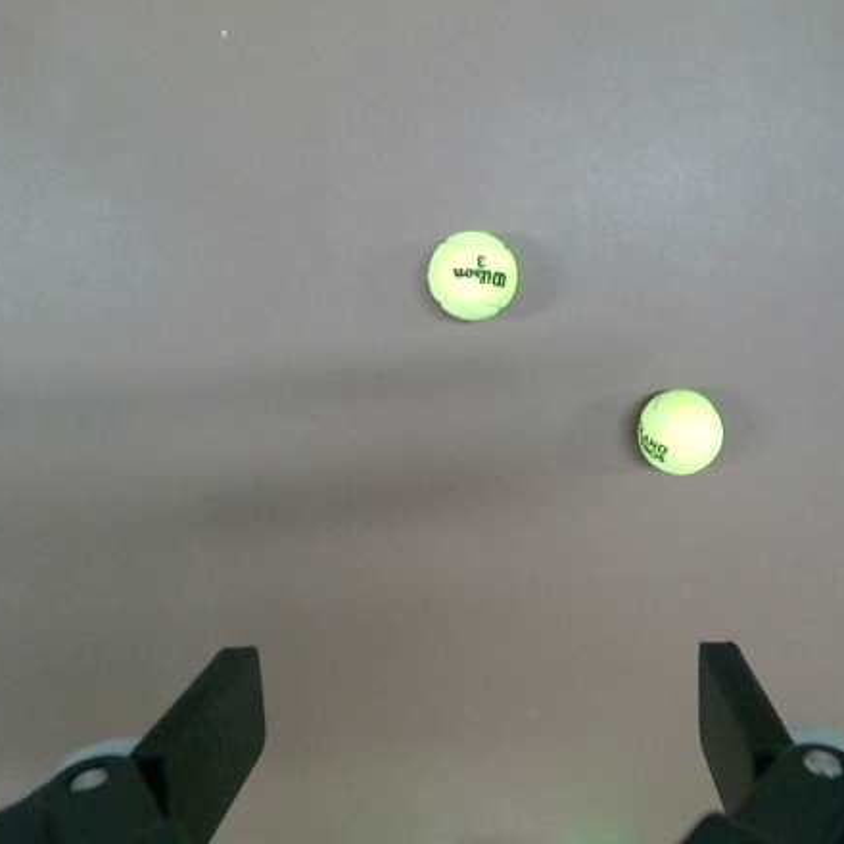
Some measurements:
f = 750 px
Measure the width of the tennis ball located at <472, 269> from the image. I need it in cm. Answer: roughly 6.6 centimetres
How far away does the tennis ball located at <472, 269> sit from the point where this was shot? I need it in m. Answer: roughly 0.549 metres
